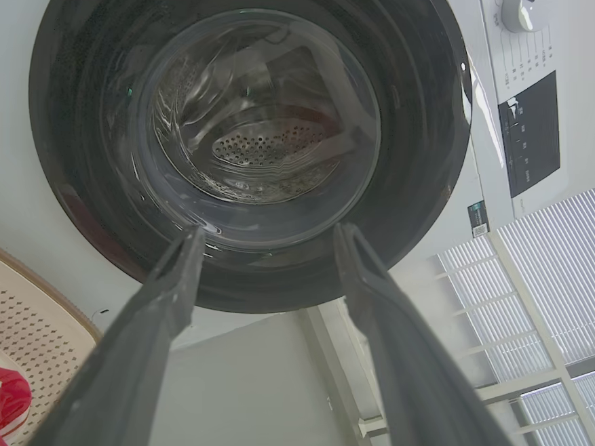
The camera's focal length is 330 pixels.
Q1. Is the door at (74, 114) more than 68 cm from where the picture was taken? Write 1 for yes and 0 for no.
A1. 0

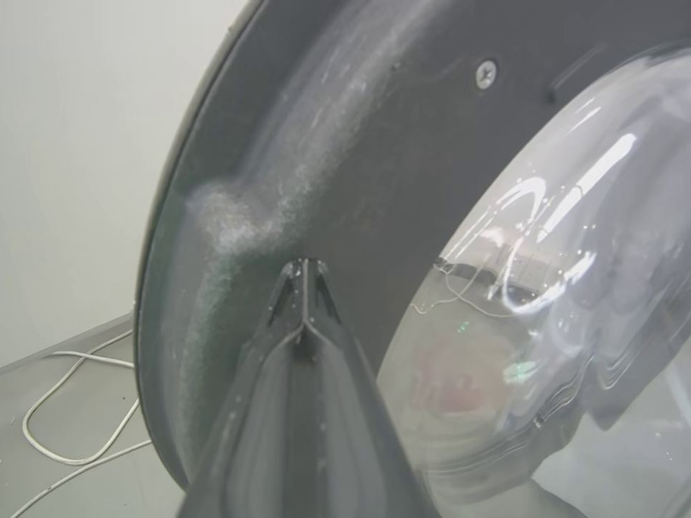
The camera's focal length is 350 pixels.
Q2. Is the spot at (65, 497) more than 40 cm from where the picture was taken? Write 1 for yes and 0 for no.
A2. 1

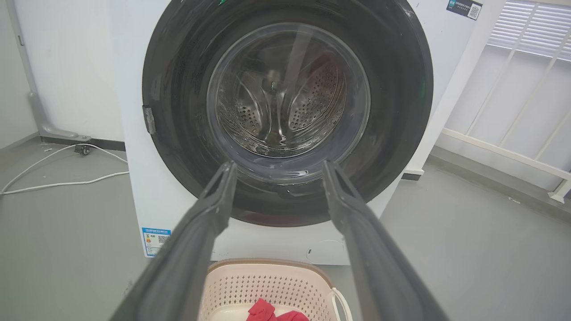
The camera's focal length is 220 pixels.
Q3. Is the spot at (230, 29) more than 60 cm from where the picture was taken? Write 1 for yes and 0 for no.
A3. 0

